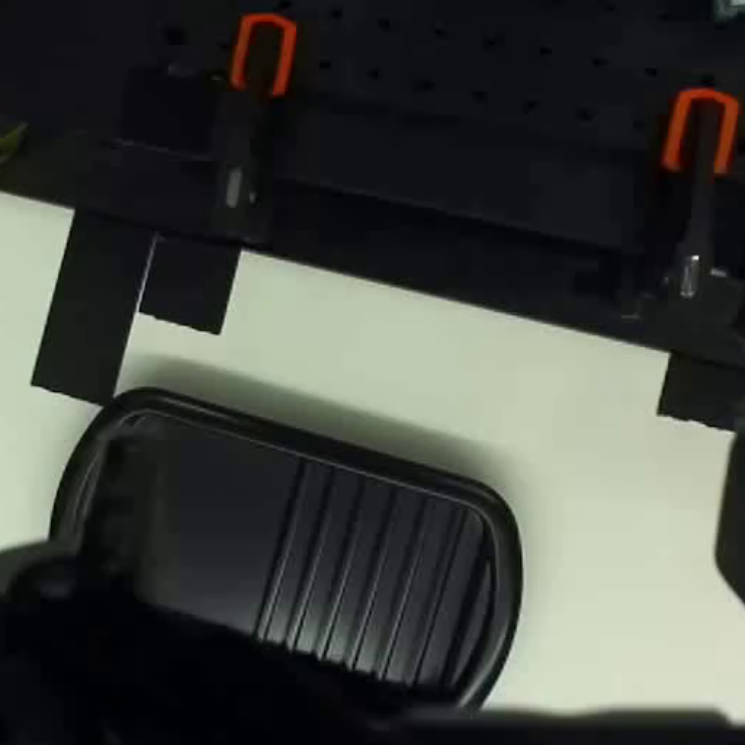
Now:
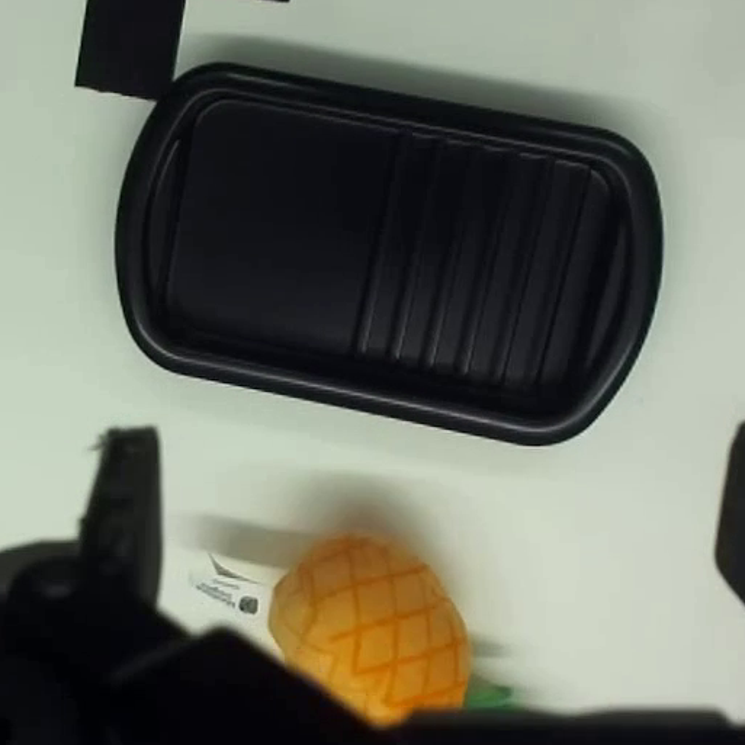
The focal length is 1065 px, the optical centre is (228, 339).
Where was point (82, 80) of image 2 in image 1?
[36, 381]
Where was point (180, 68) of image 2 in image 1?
[121, 385]
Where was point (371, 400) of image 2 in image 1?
hidden
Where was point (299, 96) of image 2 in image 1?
[219, 422]
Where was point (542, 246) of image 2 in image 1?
[423, 568]
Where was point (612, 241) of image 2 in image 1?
[481, 573]
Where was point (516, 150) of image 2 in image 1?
[403, 484]
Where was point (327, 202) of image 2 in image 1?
[239, 510]
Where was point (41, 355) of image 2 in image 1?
out of view
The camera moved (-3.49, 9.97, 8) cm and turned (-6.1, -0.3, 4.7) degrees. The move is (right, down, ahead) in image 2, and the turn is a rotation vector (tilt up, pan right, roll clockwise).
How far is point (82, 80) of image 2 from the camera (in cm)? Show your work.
Match in image 1: (36, 381)
Lens distortion: small
Corrected for the turn = (36, 381) rotated by (6.1, 0.3, -4.7) degrees = (41, 283)
Shift in y = 283 − 80 = 203 px
Pixels from centre = 283 − 339 = -56 px
Depth = (focal length × move down − pixels from centre × move ahead) ÷ shift = (1065 × 9.97 − (-56) × 8) ÷ 203 = (10618.05 − (-448)) ÷ 203 = 11066.05 ÷ 203 = 54.5 cm
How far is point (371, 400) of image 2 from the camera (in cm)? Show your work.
Match in image 1: hidden, so can't triangulate
Estimated depth ≈ 52.6 cm
